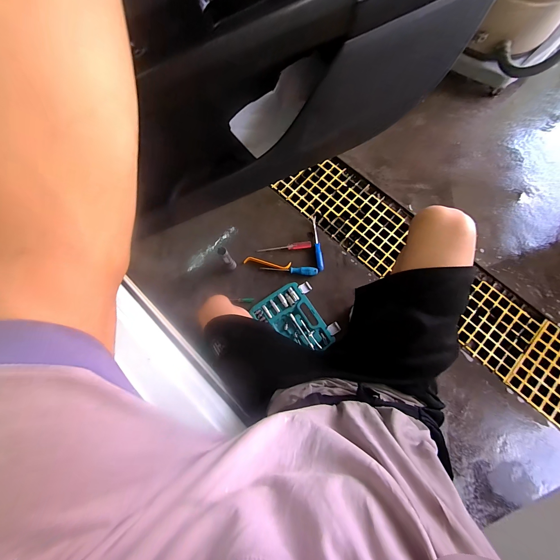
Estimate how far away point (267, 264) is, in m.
0.953
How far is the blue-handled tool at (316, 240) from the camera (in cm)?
97.1
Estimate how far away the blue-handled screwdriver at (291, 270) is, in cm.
94.3
